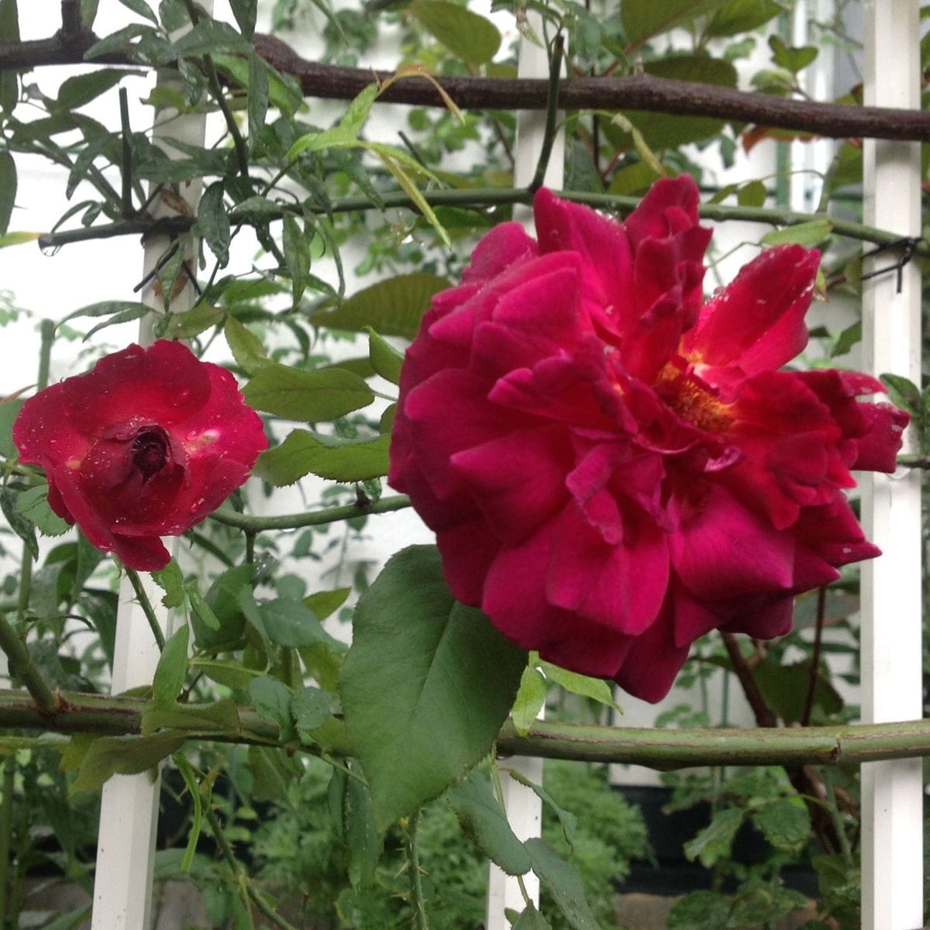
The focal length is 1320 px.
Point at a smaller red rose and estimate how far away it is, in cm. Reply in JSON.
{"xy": [139, 447], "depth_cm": 30.7}
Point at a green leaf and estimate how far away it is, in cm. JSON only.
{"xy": [423, 685], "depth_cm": 28.0}
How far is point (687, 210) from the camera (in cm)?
27.3
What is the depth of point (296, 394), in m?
0.352
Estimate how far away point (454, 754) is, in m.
0.275
